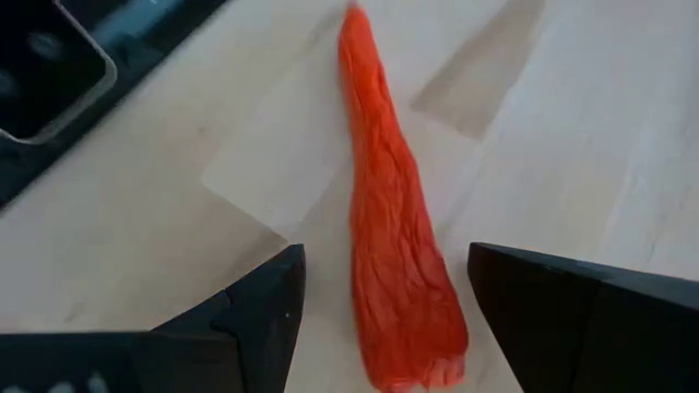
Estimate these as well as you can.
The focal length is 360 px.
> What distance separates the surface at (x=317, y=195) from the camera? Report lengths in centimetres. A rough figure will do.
13
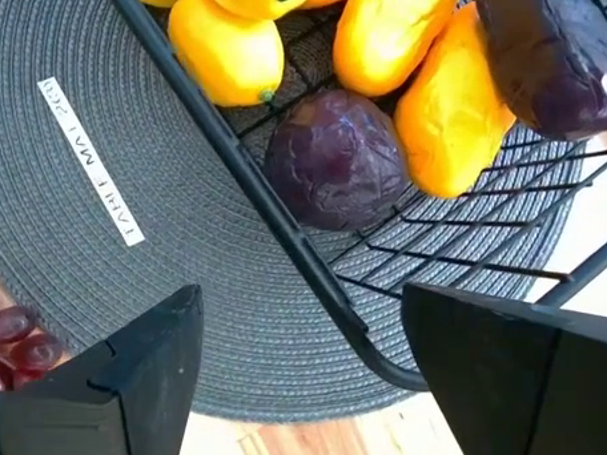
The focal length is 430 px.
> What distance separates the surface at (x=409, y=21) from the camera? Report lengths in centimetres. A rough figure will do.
20
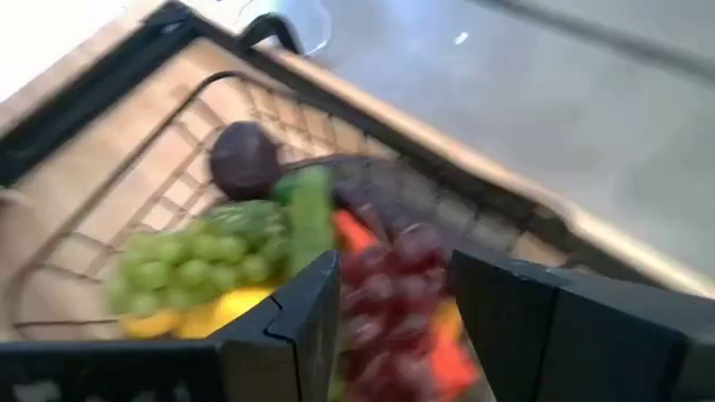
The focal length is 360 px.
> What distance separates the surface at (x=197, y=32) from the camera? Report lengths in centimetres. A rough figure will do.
51
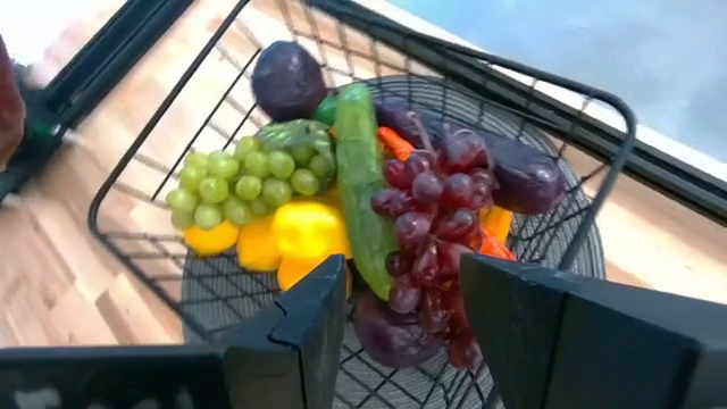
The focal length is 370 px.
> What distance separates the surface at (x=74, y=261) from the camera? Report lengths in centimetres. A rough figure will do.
41
